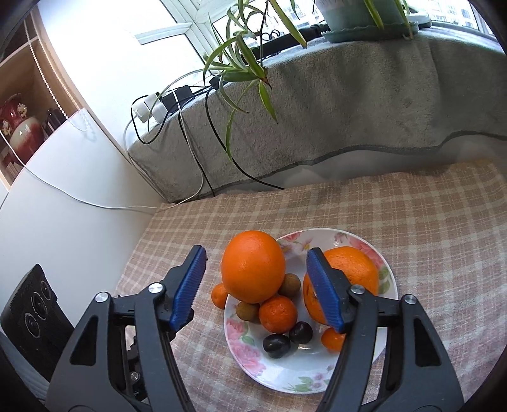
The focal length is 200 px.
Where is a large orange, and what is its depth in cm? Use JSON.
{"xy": [252, 259], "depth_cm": 16.2}
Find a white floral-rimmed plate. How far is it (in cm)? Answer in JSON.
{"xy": [310, 362], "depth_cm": 13.1}
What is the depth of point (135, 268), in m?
0.396
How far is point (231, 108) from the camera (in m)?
0.270
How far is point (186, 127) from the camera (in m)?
0.322
